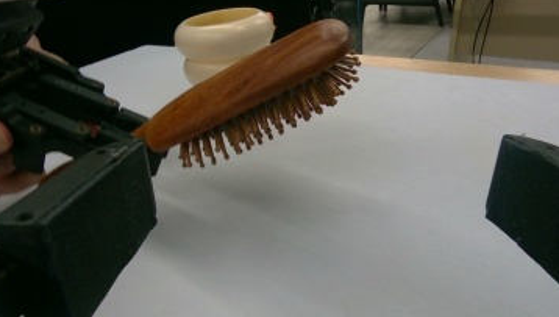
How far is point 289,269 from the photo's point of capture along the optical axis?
20.1 centimetres

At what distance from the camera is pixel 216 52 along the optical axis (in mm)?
327

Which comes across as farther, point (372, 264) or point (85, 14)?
point (85, 14)

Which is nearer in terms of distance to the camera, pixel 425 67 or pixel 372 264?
pixel 372 264

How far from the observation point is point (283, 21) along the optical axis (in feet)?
5.026

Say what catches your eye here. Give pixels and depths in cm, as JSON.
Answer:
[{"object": "brush", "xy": [263, 85], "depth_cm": 16.3}, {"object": "cup", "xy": [224, 38], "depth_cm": 32.1}]

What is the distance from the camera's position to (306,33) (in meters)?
0.162

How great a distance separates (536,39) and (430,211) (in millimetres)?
1382

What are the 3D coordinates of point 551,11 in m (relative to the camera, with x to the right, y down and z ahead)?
(0.964, -0.520, 1.138)

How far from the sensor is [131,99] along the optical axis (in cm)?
46.7

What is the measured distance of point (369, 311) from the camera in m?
0.171

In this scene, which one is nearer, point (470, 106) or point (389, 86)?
point (470, 106)

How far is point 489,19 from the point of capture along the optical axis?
1.275m

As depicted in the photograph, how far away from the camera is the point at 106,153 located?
8.0cm

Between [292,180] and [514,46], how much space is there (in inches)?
55.32

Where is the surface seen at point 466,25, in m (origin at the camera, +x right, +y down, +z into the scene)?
(0.765, -0.545, 1.340)

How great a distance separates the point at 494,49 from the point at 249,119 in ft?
4.876

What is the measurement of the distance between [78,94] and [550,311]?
0.980 feet
